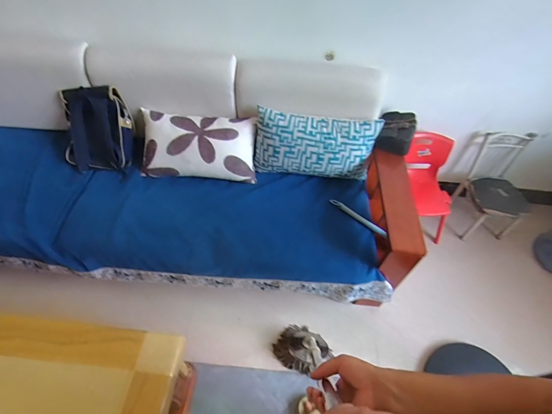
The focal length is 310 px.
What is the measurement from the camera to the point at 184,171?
1.264 m

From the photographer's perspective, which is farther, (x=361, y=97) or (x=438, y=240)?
(x=438, y=240)

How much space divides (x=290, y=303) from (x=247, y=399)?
0.389 metres

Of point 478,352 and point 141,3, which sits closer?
point 141,3

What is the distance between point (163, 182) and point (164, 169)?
53 mm

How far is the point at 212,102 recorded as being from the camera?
52.72 inches

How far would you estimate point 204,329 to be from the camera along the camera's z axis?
1.310m

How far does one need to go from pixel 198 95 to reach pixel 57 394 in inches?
43.93

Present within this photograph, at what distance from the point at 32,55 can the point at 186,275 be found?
110.2 centimetres

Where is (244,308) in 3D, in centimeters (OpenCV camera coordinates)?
(-13.6, 44.1, 133.7)

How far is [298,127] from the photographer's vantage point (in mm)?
1197

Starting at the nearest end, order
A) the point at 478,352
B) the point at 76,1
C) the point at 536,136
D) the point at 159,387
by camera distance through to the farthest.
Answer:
the point at 159,387
the point at 76,1
the point at 478,352
the point at 536,136

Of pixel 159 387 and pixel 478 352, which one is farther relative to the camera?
pixel 478 352

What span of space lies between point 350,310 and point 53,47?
1635 millimetres

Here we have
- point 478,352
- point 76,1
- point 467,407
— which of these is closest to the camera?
point 467,407

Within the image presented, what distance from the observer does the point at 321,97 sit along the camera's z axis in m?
1.339

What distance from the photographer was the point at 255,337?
129.5cm

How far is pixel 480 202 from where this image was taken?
152.0 centimetres

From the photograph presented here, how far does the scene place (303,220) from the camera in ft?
3.920

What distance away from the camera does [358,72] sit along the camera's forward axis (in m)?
1.163

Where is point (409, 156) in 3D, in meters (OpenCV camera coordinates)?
(0.676, -0.255, 1.564)

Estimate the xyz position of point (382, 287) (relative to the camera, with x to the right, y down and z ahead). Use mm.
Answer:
(406, 304, 1170)

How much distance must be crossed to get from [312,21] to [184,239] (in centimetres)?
91.4
